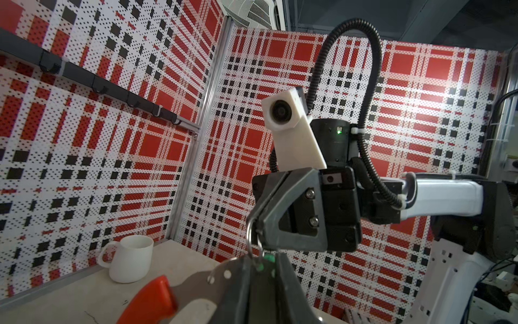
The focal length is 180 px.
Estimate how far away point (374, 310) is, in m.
0.619
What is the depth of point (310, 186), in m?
0.149
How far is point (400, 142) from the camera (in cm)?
63.2
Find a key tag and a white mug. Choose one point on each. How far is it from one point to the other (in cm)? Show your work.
Key tag: at (269, 256), depth ≈ 8.6 cm
White mug: at (130, 257), depth ≈ 47.8 cm
Gap in the image plane ≈ 40.1 cm
Depth gap = 47.8 - 8.6 = 39.2 cm
Straight-line distance = √(gap in the image plane² + depth gap²) = √(40.1² + 39.2²) = 56.1 cm
